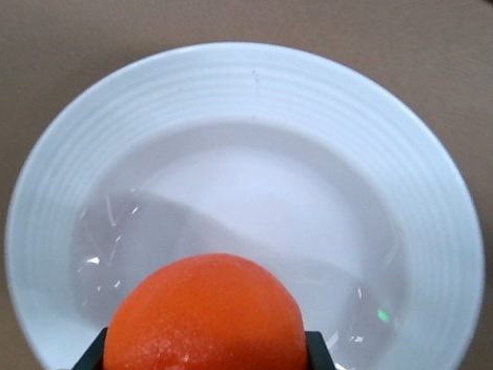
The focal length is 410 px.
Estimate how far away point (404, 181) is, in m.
0.17
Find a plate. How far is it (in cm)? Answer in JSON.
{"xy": [246, 151], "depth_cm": 18.5}
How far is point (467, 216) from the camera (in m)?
0.17
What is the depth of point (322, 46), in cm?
17.9
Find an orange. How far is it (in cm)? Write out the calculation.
Pixel: (203, 345)
Edge pixels: (103, 354), (307, 354)
Size in the image = 307 - 103 = 204 px
Actual size ≈ 6.4 cm
Depth = focal length × actual size / size in the image = 410 × 6.4 / 204 = 12.9 cm
